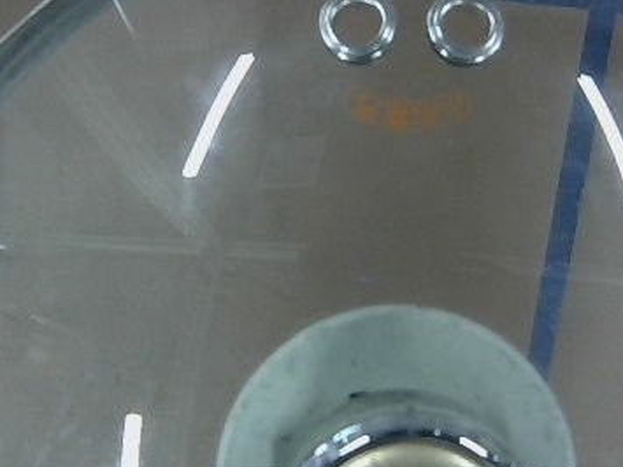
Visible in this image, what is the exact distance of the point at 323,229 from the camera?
0.294 metres

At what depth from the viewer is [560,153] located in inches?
11.41

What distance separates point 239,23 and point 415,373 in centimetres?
14.0

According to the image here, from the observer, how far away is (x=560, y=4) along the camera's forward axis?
27.4 cm

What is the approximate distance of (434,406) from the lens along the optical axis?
0.140 m

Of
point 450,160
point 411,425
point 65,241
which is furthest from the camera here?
point 450,160

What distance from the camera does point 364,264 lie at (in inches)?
11.81

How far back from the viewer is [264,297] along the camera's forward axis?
301 millimetres

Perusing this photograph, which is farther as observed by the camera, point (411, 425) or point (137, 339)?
point (137, 339)

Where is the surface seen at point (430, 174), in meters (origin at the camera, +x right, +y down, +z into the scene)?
(0.043, -0.021, 0.293)

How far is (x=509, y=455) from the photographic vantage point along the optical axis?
13.2 centimetres

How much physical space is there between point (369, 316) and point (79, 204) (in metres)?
0.143

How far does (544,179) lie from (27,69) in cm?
18.5

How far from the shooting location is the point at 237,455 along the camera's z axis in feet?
0.506

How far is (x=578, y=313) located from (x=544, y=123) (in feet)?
0.257

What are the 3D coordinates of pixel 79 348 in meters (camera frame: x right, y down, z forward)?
(-0.084, 0.042, 0.299)

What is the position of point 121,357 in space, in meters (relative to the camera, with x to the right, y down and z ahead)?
(-0.069, 0.045, 0.303)

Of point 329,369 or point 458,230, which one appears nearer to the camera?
point 329,369

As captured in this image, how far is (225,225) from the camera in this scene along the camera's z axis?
0.286 metres

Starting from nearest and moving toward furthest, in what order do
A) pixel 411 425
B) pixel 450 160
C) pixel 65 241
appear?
pixel 411 425, pixel 65 241, pixel 450 160

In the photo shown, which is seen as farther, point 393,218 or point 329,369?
point 393,218

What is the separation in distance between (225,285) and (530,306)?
117 millimetres

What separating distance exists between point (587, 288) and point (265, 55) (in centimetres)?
15.2
